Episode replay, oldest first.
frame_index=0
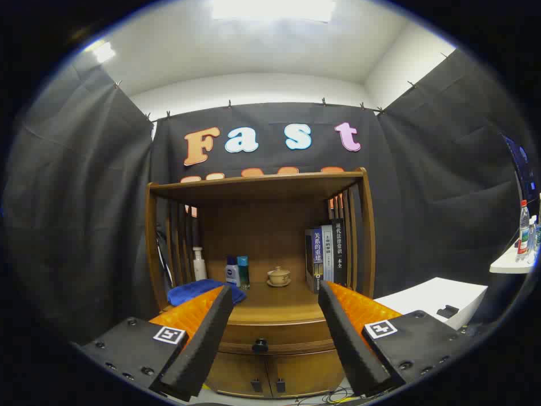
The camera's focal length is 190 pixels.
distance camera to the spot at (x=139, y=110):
46.7 inches.
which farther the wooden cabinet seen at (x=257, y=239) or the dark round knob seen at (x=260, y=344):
The wooden cabinet.
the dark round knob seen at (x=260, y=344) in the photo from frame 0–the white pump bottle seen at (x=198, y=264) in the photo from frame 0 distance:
16.6 inches.
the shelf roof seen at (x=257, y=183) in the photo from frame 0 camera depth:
19.3 inches.
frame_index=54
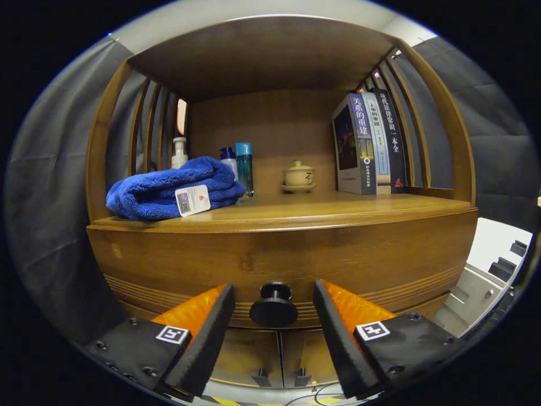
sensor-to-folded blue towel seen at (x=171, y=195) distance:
7.9 inches.
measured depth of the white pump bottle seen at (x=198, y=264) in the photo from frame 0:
25.5 inches.
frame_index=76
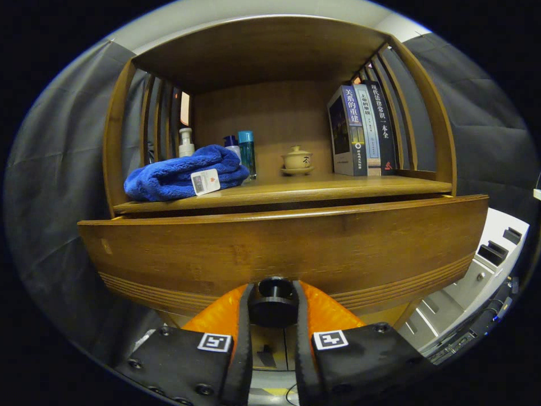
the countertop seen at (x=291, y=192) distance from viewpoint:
8.6 inches.
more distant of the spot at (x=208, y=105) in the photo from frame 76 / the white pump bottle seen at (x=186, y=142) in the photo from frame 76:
The spot at (x=208, y=105) in the photo from frame 76.
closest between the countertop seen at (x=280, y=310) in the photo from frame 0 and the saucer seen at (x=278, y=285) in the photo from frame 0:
The countertop.
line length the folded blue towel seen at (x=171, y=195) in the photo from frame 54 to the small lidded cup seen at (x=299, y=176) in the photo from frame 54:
12.1 inches.
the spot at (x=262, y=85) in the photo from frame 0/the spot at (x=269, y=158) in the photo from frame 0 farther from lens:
The spot at (x=262, y=85) in the photo from frame 0.
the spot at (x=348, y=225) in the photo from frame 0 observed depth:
22.1 inches.
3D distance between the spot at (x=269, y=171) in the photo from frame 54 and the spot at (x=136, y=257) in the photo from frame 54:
17.1 inches.
